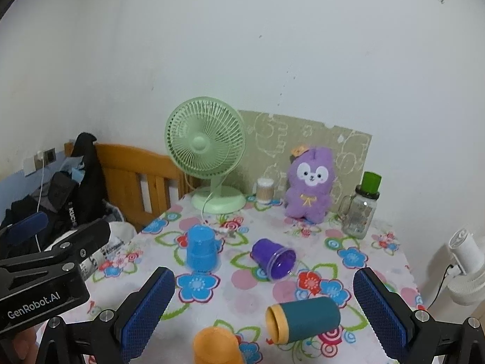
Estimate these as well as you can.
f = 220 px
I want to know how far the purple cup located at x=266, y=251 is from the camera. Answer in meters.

0.414 meters

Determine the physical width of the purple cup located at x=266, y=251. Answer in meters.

0.065 meters

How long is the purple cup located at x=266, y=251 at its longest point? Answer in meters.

0.093 meters

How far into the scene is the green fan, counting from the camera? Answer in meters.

0.483 meters

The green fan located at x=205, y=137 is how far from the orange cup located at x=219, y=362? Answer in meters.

0.455 meters

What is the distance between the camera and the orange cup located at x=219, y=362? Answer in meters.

0.190 meters

